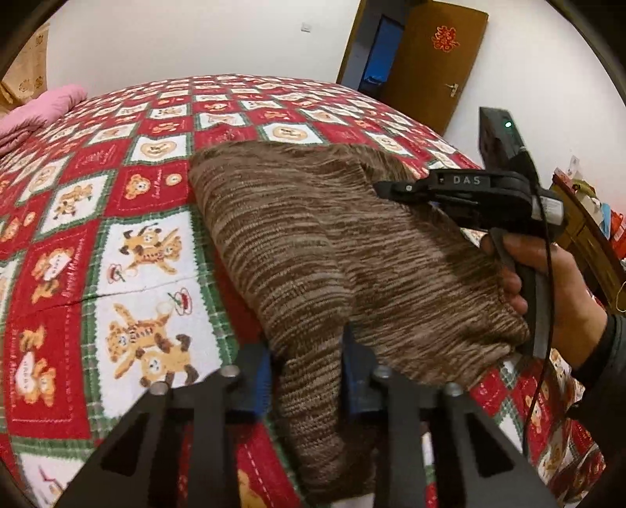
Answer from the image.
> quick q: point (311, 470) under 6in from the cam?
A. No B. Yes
B
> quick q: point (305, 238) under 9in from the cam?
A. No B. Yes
B
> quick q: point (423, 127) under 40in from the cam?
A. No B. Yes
B
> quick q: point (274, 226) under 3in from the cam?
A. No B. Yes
A
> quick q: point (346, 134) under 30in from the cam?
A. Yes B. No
A
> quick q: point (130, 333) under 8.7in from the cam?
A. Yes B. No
A
